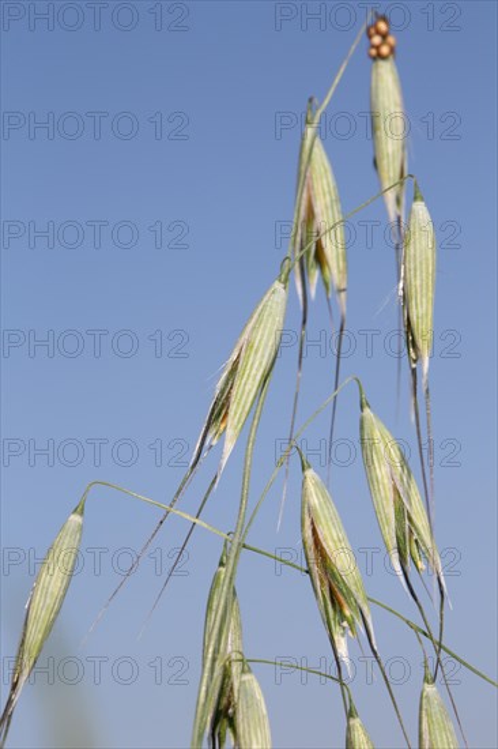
Tell me how far into the scene the striped green husk seen at x=421, y=279 sits, measured from the camera.

0.203 m

Depth reading at the seed husk seen at x=331, y=565?

0.207 m

Where along the depth axis is the drooping spikelet seen at x=246, y=372, counting from the camera?

0.193 m

Find the depth of the spot at x=328, y=238.

0.197 m

